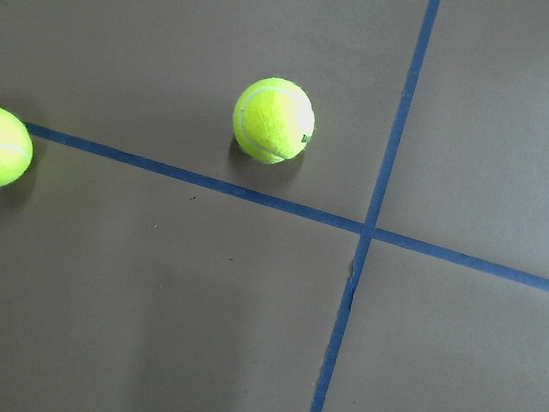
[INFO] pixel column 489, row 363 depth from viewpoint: 347mm.
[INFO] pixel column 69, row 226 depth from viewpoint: 359mm.
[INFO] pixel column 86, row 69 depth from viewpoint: 370mm.
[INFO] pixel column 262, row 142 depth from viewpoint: 307mm.
